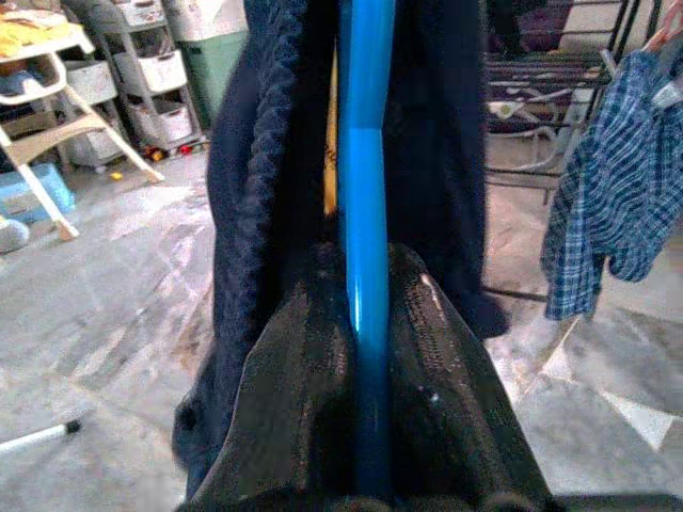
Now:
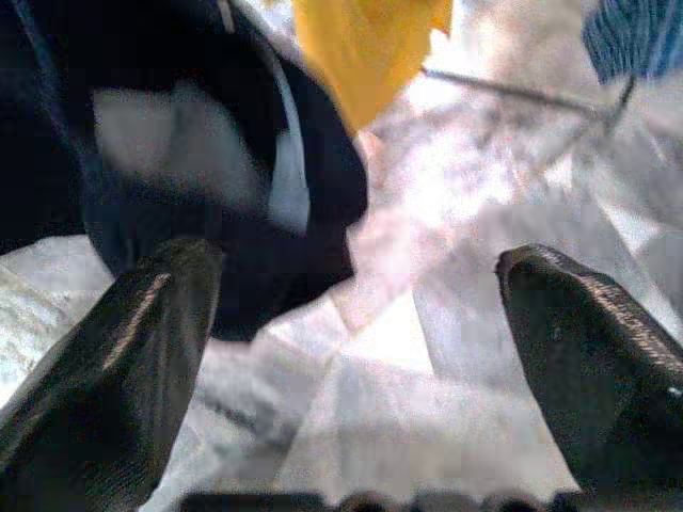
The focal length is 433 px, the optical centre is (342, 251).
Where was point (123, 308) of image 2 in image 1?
on the gripper
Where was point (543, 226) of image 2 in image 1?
[558, 428]
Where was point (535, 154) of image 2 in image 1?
[530, 351]
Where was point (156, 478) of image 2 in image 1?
on the gripper
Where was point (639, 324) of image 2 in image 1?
on the gripper
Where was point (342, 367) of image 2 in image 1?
out of view
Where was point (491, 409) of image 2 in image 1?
out of view
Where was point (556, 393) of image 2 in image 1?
on the gripper
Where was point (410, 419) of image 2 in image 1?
out of view
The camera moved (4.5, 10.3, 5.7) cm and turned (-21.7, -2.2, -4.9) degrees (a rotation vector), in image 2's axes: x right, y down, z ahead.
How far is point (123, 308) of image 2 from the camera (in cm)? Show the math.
In image 1: it moves with the camera, so can't triangulate
Depth ≈ 6.5 cm
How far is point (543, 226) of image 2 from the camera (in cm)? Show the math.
In image 1: (558, 428)
Lens distortion: small
Without the rotation = (558, 428) rotated by (21.7, 2.2, 4.9) degrees = (552, 274)
Parallax in y = 274 - 226 = 48 px
Pixels from centre = 274 - 251 = 23 px
Depth = (focal length * move down - pixels from centre * move ahead) / parallax = (433 * 10.3 - 23 * 5.7) / 48 = (4459.9 - 131.1) / 48 = 4328.8 / 48 = 90.2 cm
